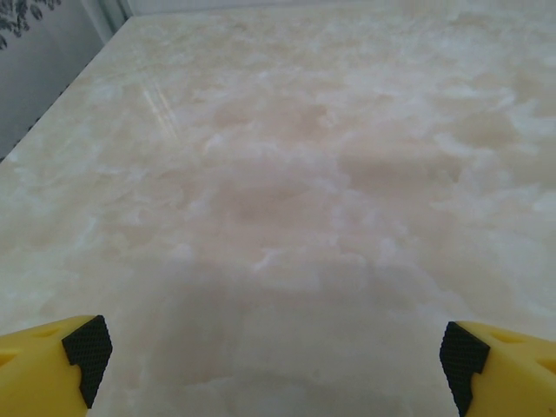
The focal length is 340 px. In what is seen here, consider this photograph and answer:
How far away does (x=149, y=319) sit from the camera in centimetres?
17.0

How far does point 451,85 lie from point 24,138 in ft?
1.119

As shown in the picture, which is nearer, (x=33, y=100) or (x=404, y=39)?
(x=404, y=39)

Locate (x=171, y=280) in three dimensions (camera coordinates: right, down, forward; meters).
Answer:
(-0.053, 0.036, 0.181)

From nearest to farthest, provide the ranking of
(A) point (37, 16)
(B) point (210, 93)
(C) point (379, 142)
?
(C) point (379, 142)
(B) point (210, 93)
(A) point (37, 16)

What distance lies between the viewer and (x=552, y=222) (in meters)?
0.170

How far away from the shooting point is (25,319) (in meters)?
0.179

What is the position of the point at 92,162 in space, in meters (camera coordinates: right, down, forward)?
(-0.133, -0.036, 0.250)

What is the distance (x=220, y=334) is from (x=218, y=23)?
1.081 feet

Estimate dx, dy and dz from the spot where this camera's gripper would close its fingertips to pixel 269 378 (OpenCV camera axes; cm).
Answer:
(-0.2, 3.7, 5.2)

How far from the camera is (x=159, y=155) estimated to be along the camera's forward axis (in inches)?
9.62

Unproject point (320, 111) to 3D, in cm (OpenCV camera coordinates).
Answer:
(3.5, -7.3, 24.8)

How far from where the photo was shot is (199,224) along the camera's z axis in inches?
7.93

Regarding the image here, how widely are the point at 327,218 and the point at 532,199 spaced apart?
0.109 metres

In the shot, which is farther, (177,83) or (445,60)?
(177,83)

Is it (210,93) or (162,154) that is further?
(210,93)

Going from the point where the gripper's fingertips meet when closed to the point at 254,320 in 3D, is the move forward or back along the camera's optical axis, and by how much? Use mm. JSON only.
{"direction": "forward", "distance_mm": 68}

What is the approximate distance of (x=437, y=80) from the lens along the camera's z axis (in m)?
0.251

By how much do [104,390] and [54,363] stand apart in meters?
0.095

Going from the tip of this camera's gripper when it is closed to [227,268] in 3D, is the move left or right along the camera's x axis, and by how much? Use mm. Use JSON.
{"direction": "left", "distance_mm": 25}

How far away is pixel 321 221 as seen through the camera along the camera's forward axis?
0.190 m

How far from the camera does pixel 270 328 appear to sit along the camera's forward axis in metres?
0.158

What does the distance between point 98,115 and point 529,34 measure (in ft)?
1.171

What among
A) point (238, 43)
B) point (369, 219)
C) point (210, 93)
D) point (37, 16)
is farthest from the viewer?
point (37, 16)

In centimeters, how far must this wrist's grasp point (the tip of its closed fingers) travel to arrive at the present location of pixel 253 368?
6.5

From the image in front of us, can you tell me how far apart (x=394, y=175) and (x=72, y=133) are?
251 mm

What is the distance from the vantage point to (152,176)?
23.2 cm
